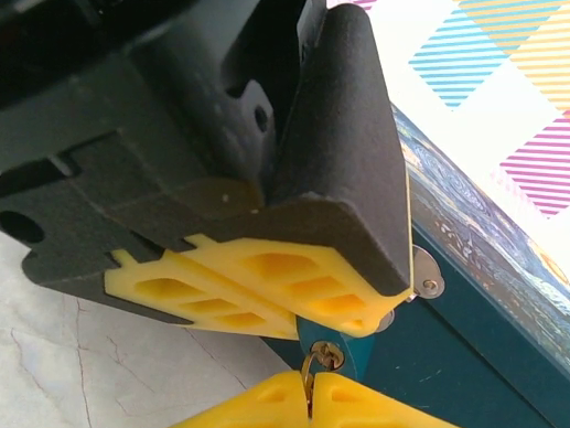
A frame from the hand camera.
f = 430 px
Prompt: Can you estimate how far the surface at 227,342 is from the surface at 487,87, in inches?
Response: 18.4 in

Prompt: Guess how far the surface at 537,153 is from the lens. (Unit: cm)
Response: 49.3 cm

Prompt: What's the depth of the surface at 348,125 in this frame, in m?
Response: 0.062 m

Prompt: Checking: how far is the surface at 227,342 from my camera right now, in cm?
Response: 18.4 cm

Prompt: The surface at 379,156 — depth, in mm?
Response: 72 mm

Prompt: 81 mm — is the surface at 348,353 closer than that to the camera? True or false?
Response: false

